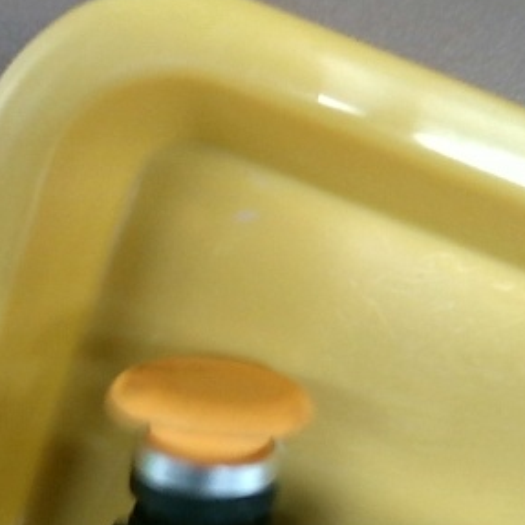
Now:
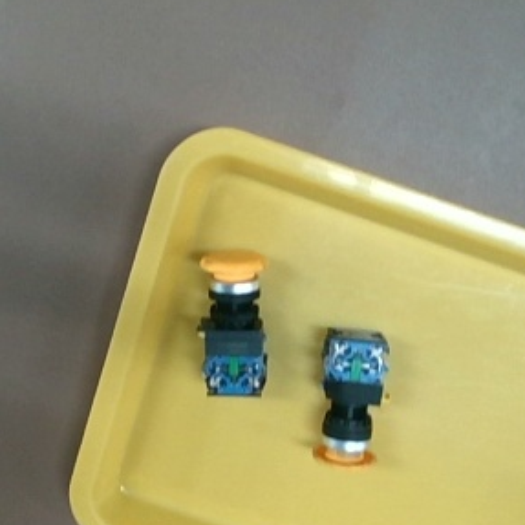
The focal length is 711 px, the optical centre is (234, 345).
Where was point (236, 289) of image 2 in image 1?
[214, 483]
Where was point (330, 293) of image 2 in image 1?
[451, 470]
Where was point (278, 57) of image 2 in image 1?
out of view
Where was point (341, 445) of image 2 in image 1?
out of view
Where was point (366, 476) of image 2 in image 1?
out of view
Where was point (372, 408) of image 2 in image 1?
out of view
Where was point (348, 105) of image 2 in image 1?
out of view
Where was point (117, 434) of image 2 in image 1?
out of view
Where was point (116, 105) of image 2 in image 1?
out of view
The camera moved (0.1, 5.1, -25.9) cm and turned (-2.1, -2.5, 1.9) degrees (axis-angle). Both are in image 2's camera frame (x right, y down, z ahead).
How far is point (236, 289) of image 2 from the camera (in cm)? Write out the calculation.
Same point in image 1: (214, 483)
Lens distortion: small
Corrected for the turn = (214, 483) rotated by (2.1, 2.5, -1.9) degrees = (249, 456)
Disparity in y = 456 − 289 = 167 px
Pixels from centre = 456 − 345 = 111 px
Depth = (focal length × move down − pixels from centre × move ahead) ÷ disparity = (711 × 5.1 − 111 × (-25.9)) ÷ 167 = (3626.1 − (-2874.9)) ÷ 167 = 6501 ÷ 167 = 38.9 cm
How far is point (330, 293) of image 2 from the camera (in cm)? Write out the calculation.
Same point in image 1: (451, 470)
Lens distortion: small
Corrected for the turn = (451, 470) rotated by (2.1, 2.5, -1.9) degrees = (488, 437)
Disparity in x = 488 − 330 = 158 px
Pixels from centre = 488 − 234 = 254 px
Depth = (focal length × move right − pixels from centre × move ahead) ÷ disparity = (711 × 0.1 − 254 × (-25.9)) ÷ 158 = (71.1 − (-6578.6)) ÷ 158 = 6649.7 ÷ 158 = 42.1 cm
